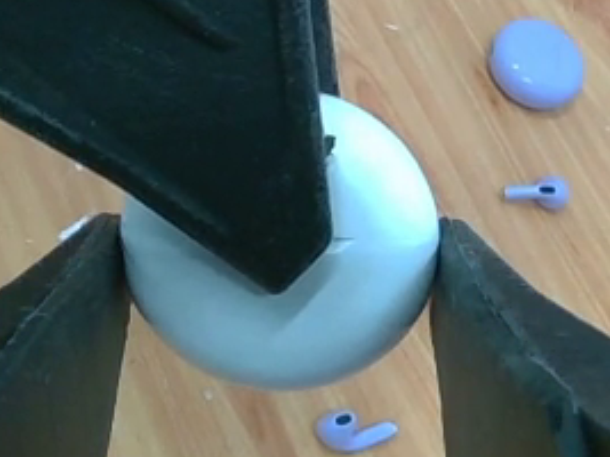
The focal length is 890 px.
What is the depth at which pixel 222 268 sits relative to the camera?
0.131 meters

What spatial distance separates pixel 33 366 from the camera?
95mm

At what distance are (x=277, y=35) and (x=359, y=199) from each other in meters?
0.030

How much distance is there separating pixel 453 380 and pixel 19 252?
0.253m

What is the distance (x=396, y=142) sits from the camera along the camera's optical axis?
131 millimetres

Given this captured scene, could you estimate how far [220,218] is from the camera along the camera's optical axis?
121mm

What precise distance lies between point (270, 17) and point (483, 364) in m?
0.048

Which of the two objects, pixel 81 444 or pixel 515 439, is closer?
pixel 515 439

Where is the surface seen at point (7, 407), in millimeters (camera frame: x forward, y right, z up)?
(89, -29, -17)

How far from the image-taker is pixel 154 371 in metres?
0.339

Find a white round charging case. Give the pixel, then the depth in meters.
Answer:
[362,247], 0.130 meters

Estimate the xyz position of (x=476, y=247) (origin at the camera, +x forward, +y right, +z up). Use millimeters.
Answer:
(129, 25, -3)

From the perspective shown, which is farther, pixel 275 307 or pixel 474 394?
pixel 275 307

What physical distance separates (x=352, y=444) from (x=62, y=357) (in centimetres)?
25.2

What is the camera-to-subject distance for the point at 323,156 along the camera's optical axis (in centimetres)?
11.9

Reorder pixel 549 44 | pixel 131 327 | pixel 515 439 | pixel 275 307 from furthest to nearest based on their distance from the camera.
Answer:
1. pixel 549 44
2. pixel 131 327
3. pixel 275 307
4. pixel 515 439

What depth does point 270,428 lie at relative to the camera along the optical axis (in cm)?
34.4

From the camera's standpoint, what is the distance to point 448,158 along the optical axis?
0.420 metres
